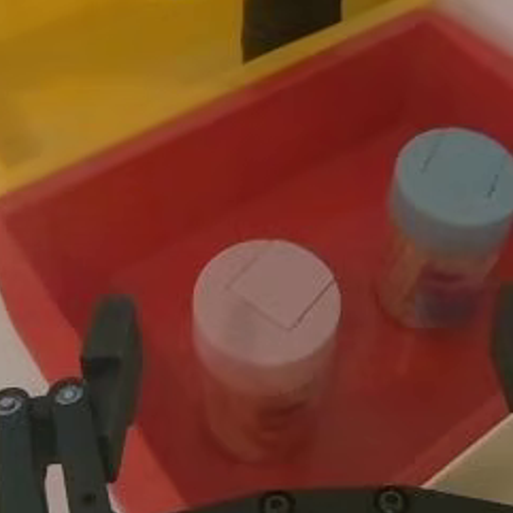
What does the pink-lidded jar at <267, 296> measure across in cm? Leave out the unit. -> 4.5
Estimate the camera's range to the grey-blue lid. In cm, please. Leave out the unit. -> 31.3
